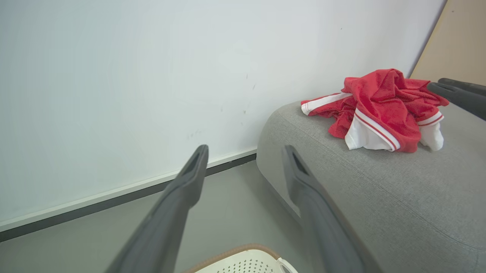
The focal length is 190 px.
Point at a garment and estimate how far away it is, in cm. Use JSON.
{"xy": [384, 110], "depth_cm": 38.2}
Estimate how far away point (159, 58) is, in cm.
45.5
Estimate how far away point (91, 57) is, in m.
0.387
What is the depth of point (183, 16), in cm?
43.1
